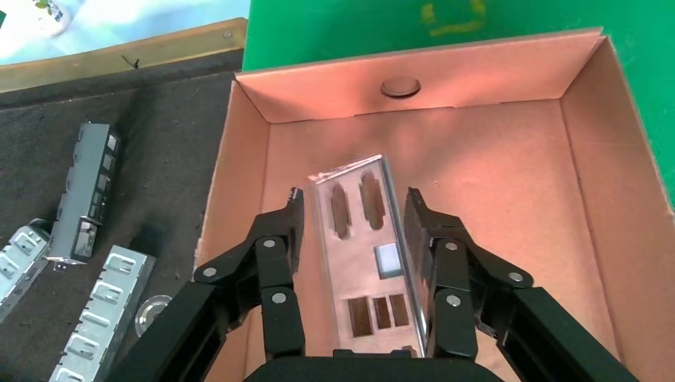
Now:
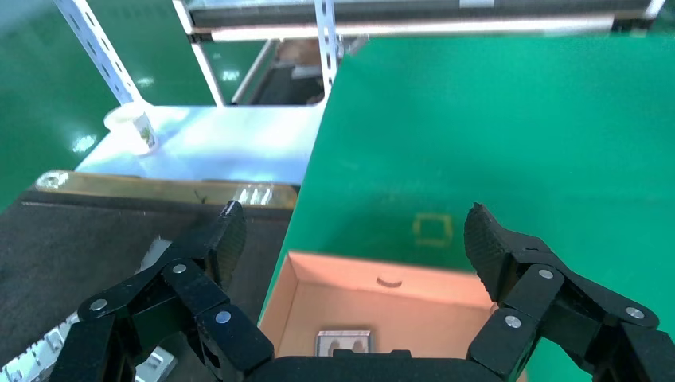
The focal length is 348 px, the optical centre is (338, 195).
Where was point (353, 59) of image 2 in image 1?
out of view
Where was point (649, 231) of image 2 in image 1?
out of view
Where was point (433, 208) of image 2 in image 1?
out of view
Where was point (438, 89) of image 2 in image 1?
out of view
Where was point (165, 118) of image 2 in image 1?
out of view
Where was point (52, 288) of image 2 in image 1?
out of view
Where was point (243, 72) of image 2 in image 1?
out of view
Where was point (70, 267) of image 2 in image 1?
[1, 184]
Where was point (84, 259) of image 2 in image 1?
[15, 171]
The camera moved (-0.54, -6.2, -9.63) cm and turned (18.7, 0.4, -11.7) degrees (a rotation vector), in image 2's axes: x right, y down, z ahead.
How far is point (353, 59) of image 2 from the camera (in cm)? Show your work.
Match in image 1: out of view, so can't triangulate
Depth by eye ≈ 58.5 cm
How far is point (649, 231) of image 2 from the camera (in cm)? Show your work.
Match in image 1: out of view, so can't triangulate
Depth by eye ≈ 31.9 cm
